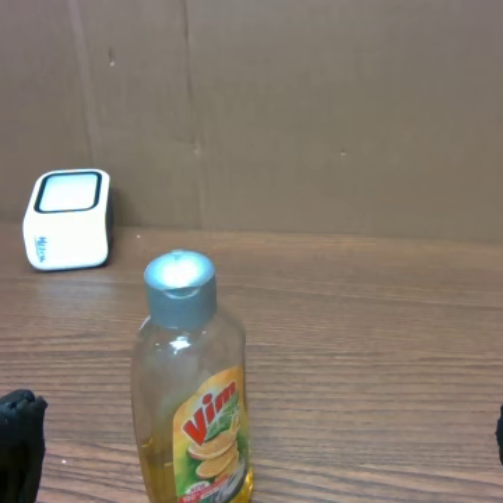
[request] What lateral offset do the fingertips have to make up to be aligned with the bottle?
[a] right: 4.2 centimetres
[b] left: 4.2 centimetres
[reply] [b]
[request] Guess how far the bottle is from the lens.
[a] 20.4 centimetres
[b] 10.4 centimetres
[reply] [a]
